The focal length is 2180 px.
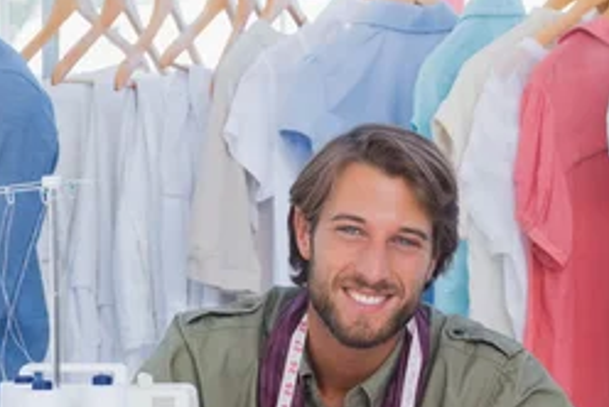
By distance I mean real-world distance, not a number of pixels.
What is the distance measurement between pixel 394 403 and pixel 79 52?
1.91 meters

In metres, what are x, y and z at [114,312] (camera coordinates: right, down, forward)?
(-0.39, 0.23, 4.49)

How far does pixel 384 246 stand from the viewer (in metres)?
2.87

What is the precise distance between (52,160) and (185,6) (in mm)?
1759

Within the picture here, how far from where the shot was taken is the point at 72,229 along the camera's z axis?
442cm

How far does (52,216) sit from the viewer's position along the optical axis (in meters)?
2.59

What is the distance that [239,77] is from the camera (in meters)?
4.37

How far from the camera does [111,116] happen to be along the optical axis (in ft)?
14.8

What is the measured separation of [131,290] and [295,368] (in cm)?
154

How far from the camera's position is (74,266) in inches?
175

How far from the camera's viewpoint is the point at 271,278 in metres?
4.36

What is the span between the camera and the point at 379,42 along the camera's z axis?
168 inches

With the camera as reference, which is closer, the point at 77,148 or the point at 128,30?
the point at 77,148

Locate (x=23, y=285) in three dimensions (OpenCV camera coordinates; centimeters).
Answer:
(-44, 13, 342)

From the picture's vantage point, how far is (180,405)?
98.6 inches

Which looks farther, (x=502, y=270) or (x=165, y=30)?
(x=165, y=30)

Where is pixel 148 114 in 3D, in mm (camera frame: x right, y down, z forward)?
(-318, -183, 4445)

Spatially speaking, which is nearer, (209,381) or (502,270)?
(209,381)

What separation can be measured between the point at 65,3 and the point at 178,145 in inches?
16.1

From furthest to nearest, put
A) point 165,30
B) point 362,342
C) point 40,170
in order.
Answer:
1. point 165,30
2. point 40,170
3. point 362,342

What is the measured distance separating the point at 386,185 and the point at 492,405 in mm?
328

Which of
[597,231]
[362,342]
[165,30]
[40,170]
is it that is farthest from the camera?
[165,30]

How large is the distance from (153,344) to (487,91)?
0.89 meters
